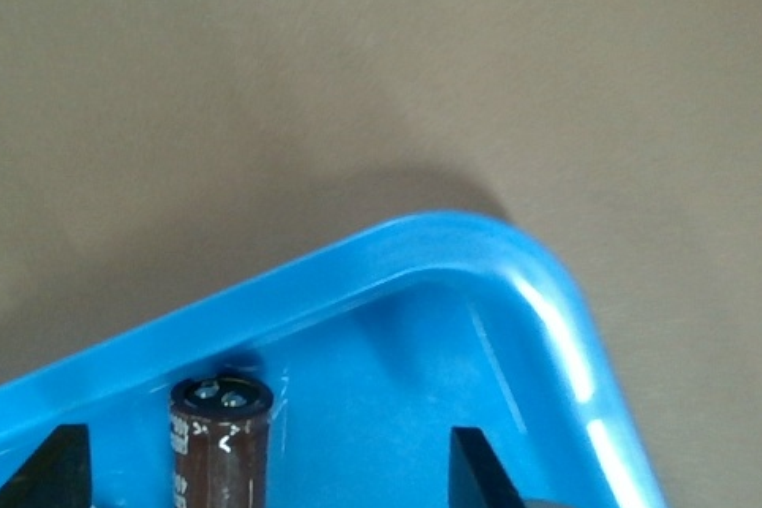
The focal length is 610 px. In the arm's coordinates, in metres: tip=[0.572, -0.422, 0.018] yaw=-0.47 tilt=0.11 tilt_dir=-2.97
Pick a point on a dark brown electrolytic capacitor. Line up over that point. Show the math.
Dark brown electrolytic capacitor: pixel (220, 420)
Spot straight below the gripper: (274, 446)
Gap right in the picture ≈ -0.013 m
Gap up in the picture ≈ 0.012 m
Picture right, in the arm's axes = (cos(yaw), sin(yaw)) = (cos(-0.47), sin(-0.47)) = (0.892, -0.453)
Picture up, in the arm's axes = (-sin(yaw), cos(yaw)) = (0.453, 0.892)
Move = gap right * picture right + gap up * picture up = -0.013 * (0.892, -0.453) + 0.012 * (0.453, 0.892) = (-0.006, 0.017) m
Goal = tip + move = (0.572, -0.422) + (-0.006, 0.017) = (0.566, -0.405) m
Distance to move = sqrt((-0.006)^2 + 0.017^2) = 0.018 m
Already lined up (within 0.02 m)? 0.018 < 0.02, so yes
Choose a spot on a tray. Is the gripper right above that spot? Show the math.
Tray: pixel (432, 323)
Spot straight below the gripper: (274, 446)
Gap right in the picture ≈ 0.045 m
Gap up in the picture ≈ 0.031 m
Picture right, in the arm's axes = (cos(yaw), sin(yaw)) = (cos(-0.47), sin(-0.47)) = (0.892, -0.453)
Picture up, in the arm's axes = (-sin(yaw), cos(yaw)) = (0.453, 0.892)
Move = gap right * picture right + gap up * picture up = 0.045 * (0.892, -0.453) + 0.031 * (0.453, 0.892) = (0.054, 0.007) m
Goal = tip + move = (0.572, -0.422) + (0.054, 0.007) = (0.626, -0.415) m
Distance to move = sqrt(0.054^2 + 0.007^2) = 0.054 m
Lined up (within 0.02 m)? 0.054 >= 0.02, so no
